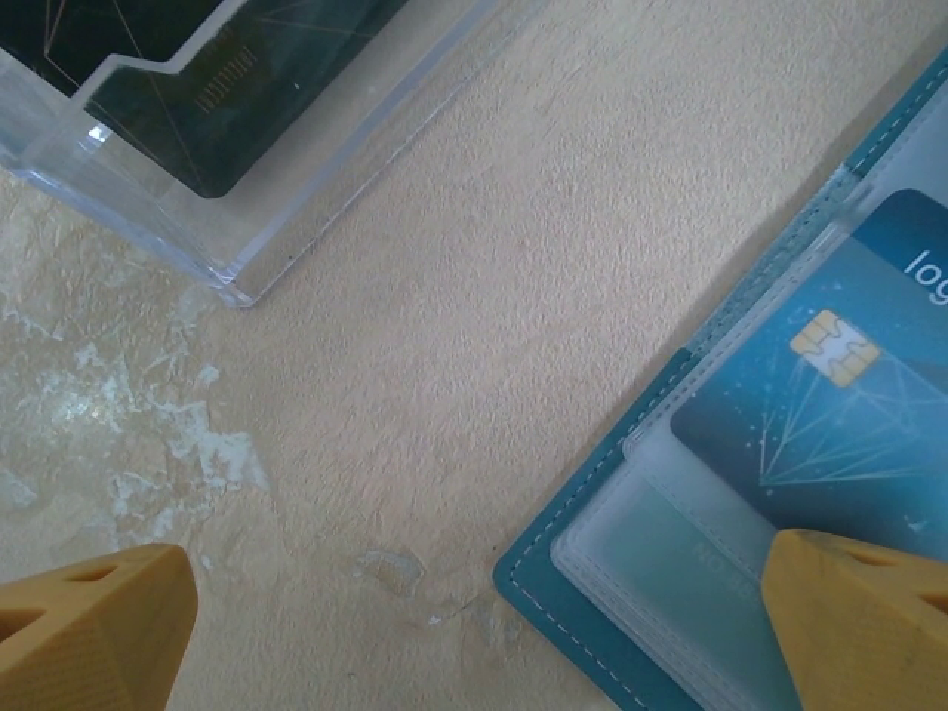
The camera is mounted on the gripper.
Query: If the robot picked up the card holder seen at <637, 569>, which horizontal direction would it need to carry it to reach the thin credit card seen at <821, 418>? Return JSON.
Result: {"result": "right"}
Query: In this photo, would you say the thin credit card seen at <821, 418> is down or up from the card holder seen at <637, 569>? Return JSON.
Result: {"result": "up"}
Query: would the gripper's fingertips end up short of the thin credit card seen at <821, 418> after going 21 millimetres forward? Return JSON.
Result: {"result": false}
